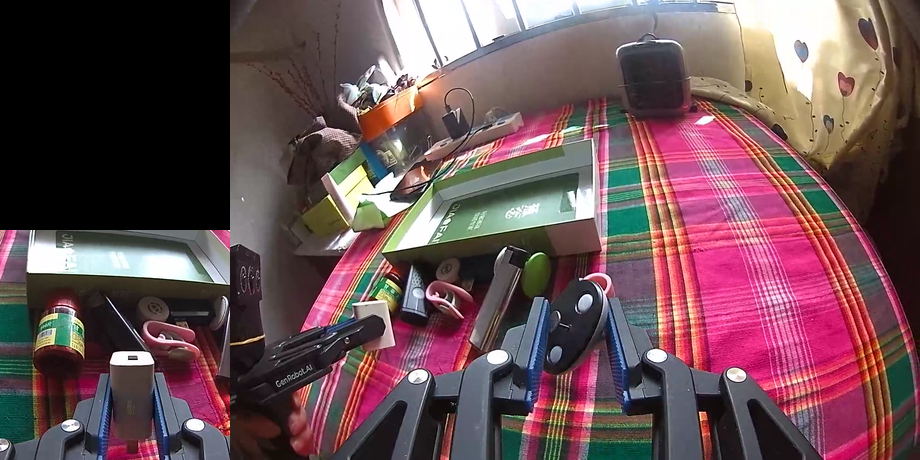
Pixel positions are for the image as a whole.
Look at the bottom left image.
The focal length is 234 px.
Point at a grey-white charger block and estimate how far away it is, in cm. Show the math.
Location: (132, 366)
Edges: (112, 396), (152, 396)
Apparent span = 152 − 112 = 40 px
Physical span ≈ 1.7 cm
Distance from the camera = focal length × physical span ÷ apparent span = 234 × 1.7 ÷ 40 = 9.9 cm
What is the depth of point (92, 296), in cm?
17.3
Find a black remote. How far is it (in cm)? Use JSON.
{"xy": [122, 328], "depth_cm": 15.8}
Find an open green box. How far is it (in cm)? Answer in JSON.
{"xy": [142, 290], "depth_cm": 19.3}
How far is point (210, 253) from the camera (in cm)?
31.5
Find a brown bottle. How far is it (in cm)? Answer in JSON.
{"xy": [60, 332], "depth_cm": 13.4}
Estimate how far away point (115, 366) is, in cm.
9.6
